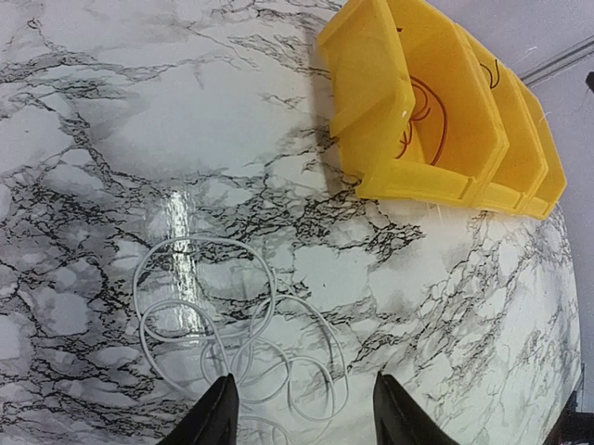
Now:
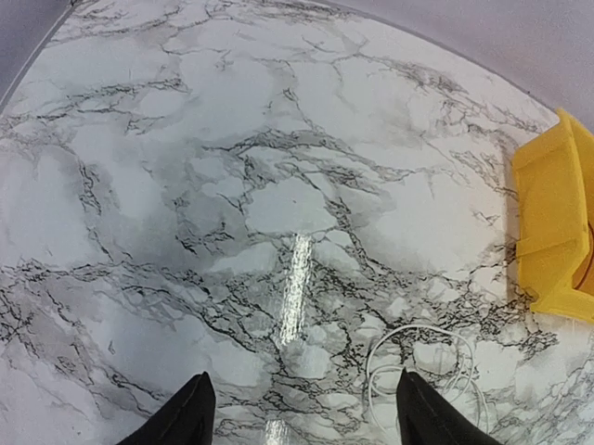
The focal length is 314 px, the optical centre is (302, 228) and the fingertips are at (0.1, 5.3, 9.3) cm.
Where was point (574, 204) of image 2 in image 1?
[385, 55]
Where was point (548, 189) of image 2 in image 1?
[357, 52]
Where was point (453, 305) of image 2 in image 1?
[245, 208]
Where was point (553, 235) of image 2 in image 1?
[368, 98]
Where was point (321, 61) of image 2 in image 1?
out of view
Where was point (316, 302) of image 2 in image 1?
[58, 239]
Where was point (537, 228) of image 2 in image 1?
[349, 98]
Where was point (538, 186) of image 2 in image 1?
[347, 54]
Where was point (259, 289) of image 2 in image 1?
out of view
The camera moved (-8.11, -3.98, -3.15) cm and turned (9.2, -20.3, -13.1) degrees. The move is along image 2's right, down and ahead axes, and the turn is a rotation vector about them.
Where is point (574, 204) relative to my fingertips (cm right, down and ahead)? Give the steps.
Match in image 1: (385, 55)
Lens distortion: too large to triangulate
Depth ≈ 17.7 cm
Right of the camera ≈ 20.7 cm
Down from the camera ≈ -1.9 cm
From the fingertips = (right, down, depth) − fingertips = (20.7, -1.9, 17.7) − (0.1, 5.3, 9.3) = (20.6, -7.2, 8.4) cm
Between the fingers? no
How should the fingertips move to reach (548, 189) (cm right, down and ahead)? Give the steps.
Match in image 1: (357, 52)
Lens distortion: too large to triangulate
Depth ≈ 21.2 cm
Right of the camera ≈ 21.3 cm
Down from the camera ≈ -3.4 cm
From the fingertips = (right, down, depth) − fingertips = (21.3, -3.4, 21.2) − (0.1, 5.3, 9.3) = (21.2, -8.7, 11.9) cm
Between the fingers? no
